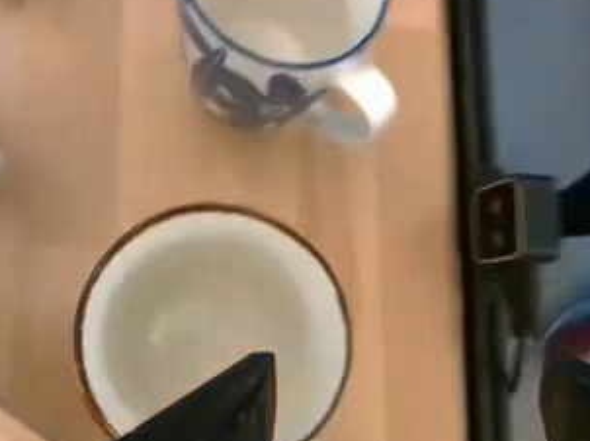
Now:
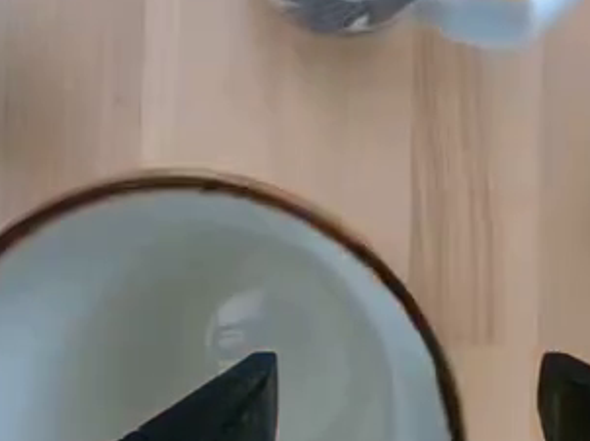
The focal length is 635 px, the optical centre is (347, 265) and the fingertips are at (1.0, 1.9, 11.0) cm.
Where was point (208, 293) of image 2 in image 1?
[176, 296]
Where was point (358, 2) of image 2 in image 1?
[273, 116]
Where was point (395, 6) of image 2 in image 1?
[289, 117]
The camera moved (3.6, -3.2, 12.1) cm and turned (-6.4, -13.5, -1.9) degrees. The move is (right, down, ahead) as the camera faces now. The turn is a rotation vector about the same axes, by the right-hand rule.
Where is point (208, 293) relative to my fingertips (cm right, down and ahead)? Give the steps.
Match in image 1: (176, 296)
Lens distortion: small
Corrected for the turn = (176, 296) rotated by (6.4, 13.5, 1.9) degrees = (330, 222)
Disparity in x = 330 - 208 = 122 px
Pixels from centre = 330 - 347 = -17 px
Depth = (focal length × move right - pixels from centre × move ahead) / disparity = (635 × 3.6 - (-17) × 12.1) / 122 = (2286 - (-205.7)) / 122 = 2491.7 / 122 = 20.4 cm
Right of the camera = (x - centre x) × depth / focal length = (208 - 347) × 20.4 / 635 = -4.5 cm
Down from the camera = (y - centre y) × depth / focal length = (293 - 265) × 20.4 / 635 = 0.9 cm
Offset = (right, down, depth) - fingertips = (-4.5, 0.9, 20.4) - (1.0, 1.9, 11.0) = (-5.5, -1.0, 9.4) cm
Would closing now pinch that exact spot? no
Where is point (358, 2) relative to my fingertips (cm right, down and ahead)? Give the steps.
Match in image 1: (273, 116)
Lens distortion: small
Corrected for the turn = (273, 116) rotated by (6.4, 13.5, 1.9) degrees = (430, 38)
Disparity in x = 430 - 358 = 72 px
Pixels from centre = 430 - 347 = 83 px
Depth = (focal length × move right - pixels from centre × move ahead) / disparity = (635 × 3.6 - 83 × 12.1) / 72 = (2286 - 1004.3) / 72 = 1281.7 / 72 = 17.8 cm
Right of the camera = (x - centre x) × depth / focal length = (358 - 347) × 17.8 / 635 = 0.3 cm
Down from the camera = (y - centre y) × depth / focal length = (2 - 265) × 17.8 / 635 = -7.4 cm
Offset = (right, down, depth) - fingertips = (0.3, -7.4, 17.8) - (1.0, 1.9, 11.0) = (-0.7, -9.3, 6.8) cm
Would closing now pinch that exact spot? no
